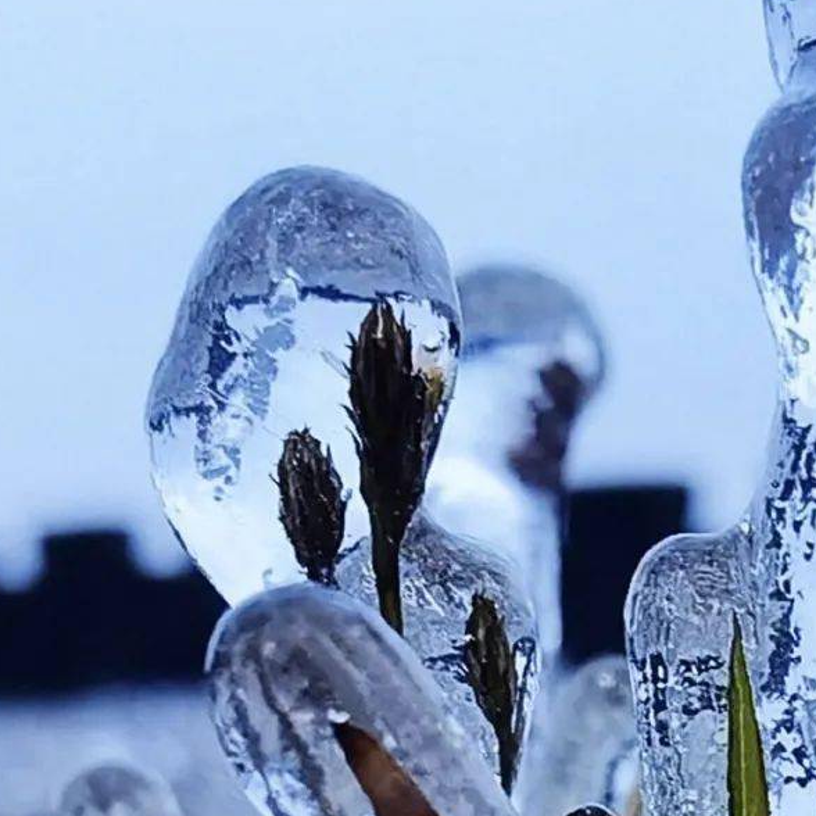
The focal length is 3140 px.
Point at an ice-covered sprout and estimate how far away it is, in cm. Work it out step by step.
Location: (326, 418)
Edges: (250, 189), (498, 763)
Size in the image = √((498 − 250)² + (763 − 189)²) = 625 px
Physical size ≈ 4.3 cm
Distance from the camera = focal length × physical size ÷ size in the image = 3140 × 4.3 ÷ 625 = 21.6 cm
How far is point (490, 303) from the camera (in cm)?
28.8
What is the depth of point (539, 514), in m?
0.284
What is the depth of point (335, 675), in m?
0.185
